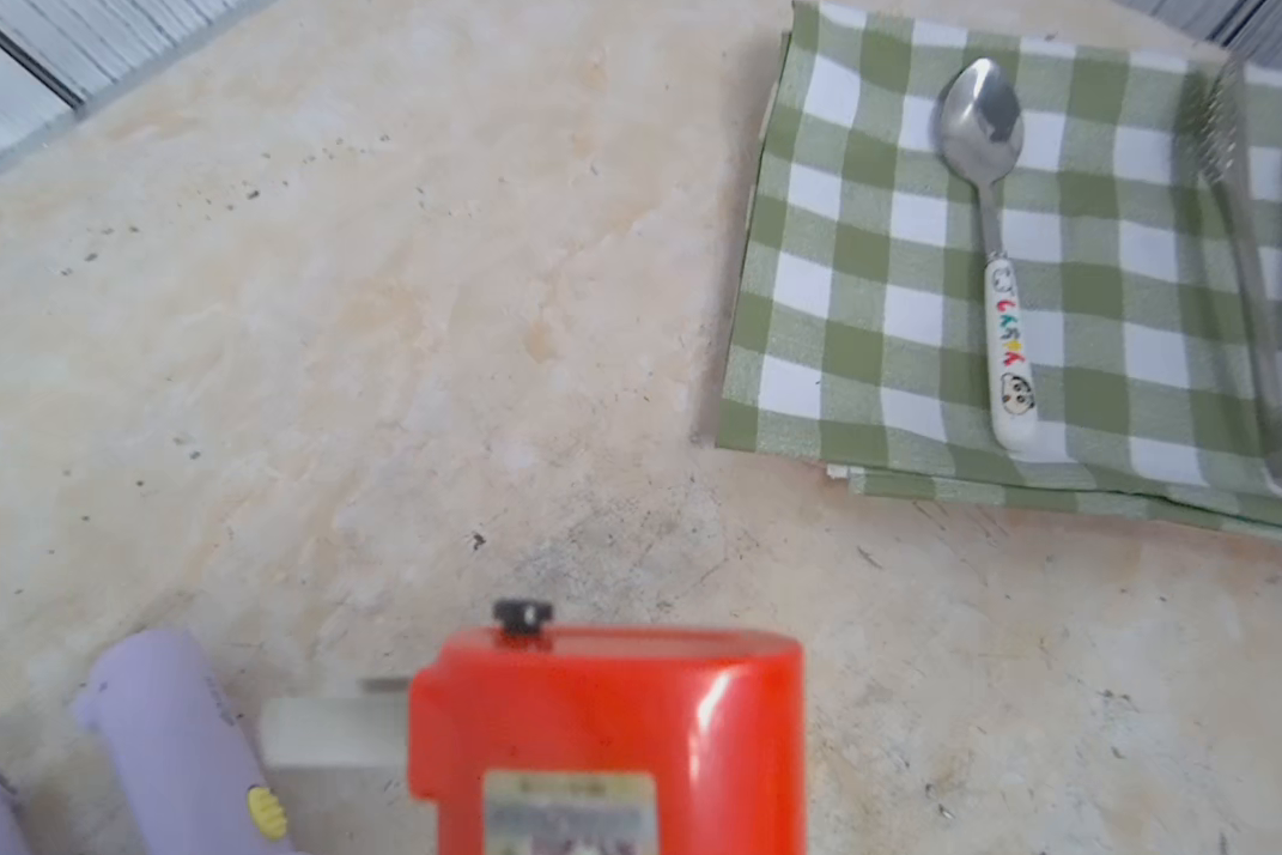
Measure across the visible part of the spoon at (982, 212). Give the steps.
Physical size ≈ 14.8 cm
Edges: (975, 61), (994, 435)
Size in the image = sqrt((994 - 975)^2 + (435 - 61)^2) = 374 px
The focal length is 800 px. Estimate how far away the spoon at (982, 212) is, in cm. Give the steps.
Depth = focal length * physical size / size in the image = 800 * 14.8 / 374 = 31.7 cm
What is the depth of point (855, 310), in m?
0.310
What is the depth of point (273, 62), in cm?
39.8
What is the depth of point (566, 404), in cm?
30.5
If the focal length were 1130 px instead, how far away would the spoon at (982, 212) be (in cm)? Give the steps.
Depth = focal length * physical size / size in the image = 1130 * 14.8 / 374 = 44.7 cm
